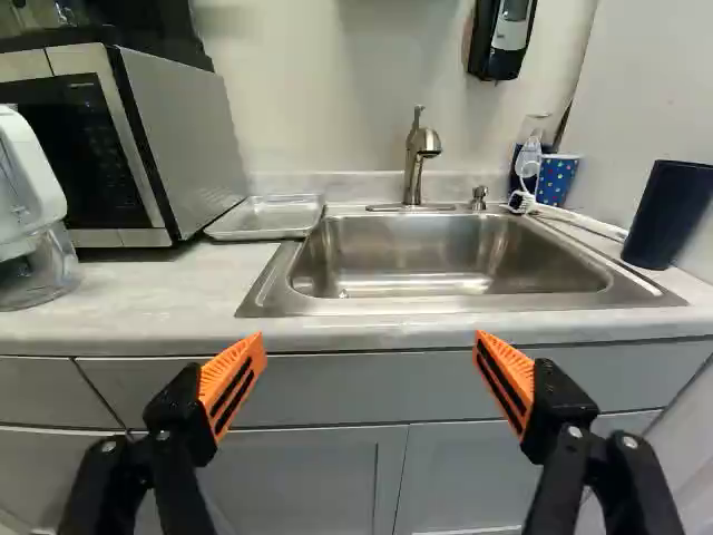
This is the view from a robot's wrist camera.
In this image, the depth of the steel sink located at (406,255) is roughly 78 centimetres.
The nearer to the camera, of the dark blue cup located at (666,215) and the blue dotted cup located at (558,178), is the dark blue cup.
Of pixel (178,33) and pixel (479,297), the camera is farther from pixel (178,33).
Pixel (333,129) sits 76 centimetres from the camera.
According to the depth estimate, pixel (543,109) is 75 centimetres from the camera.
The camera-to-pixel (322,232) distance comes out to 68 centimetres.
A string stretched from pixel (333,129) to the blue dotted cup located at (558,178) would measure 62 centimetres.
